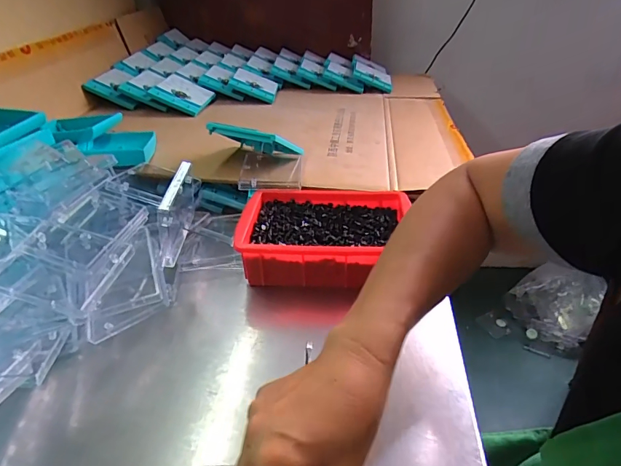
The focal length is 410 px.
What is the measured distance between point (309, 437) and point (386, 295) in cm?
10.9

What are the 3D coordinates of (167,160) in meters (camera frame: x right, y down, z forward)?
(-0.232, -0.118, 0.673)

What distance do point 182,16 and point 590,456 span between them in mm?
1240

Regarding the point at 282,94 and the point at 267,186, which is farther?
the point at 282,94

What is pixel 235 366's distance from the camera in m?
0.38

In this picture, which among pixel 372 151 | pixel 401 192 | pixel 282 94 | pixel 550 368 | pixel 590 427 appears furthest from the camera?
pixel 550 368

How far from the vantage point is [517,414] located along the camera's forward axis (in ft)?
3.60

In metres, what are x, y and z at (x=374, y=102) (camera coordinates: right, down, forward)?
(0.140, -0.284, 0.888)

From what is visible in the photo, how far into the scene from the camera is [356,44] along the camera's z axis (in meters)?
1.07

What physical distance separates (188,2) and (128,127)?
51.0 centimetres

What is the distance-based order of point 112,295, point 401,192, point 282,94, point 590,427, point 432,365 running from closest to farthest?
point 590,427
point 432,365
point 112,295
point 401,192
point 282,94

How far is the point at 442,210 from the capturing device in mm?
335

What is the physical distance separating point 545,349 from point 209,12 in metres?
1.42

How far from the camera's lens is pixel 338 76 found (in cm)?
95.1

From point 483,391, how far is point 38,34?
4.613ft

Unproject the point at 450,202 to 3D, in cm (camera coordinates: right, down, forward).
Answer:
(11.6, -2.5, 33.6)

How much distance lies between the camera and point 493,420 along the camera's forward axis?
108.8 cm

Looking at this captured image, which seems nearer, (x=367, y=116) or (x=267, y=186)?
(x=267, y=186)

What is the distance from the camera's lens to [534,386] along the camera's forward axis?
1.18 metres

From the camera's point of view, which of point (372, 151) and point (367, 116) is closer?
point (372, 151)

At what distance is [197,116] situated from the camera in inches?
30.20

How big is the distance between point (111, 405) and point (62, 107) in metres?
0.60

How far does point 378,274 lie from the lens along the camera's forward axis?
0.32m
